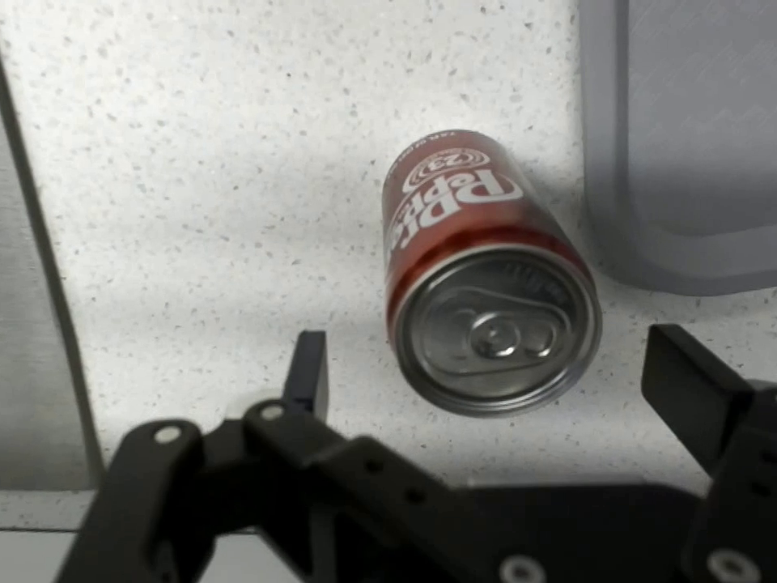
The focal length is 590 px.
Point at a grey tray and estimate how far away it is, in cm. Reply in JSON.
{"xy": [735, 87], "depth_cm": 22.0}
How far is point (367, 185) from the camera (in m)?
0.242
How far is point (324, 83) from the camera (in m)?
0.223
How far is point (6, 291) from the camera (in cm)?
26.4
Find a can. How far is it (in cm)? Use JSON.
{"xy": [490, 290], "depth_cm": 14.6}
